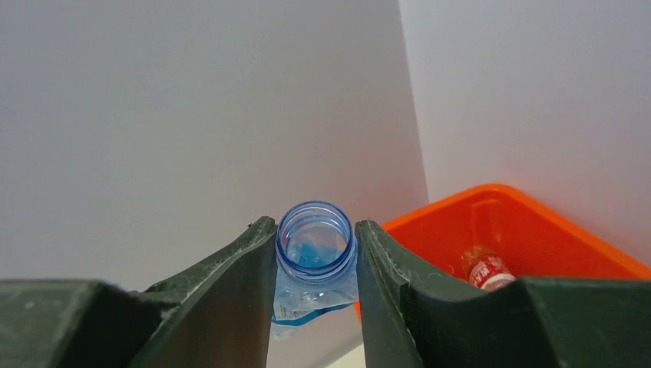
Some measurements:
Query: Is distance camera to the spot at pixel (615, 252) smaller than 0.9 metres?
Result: yep
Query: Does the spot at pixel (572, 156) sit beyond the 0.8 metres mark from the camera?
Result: nope
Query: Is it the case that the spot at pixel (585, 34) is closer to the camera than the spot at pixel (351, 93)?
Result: yep
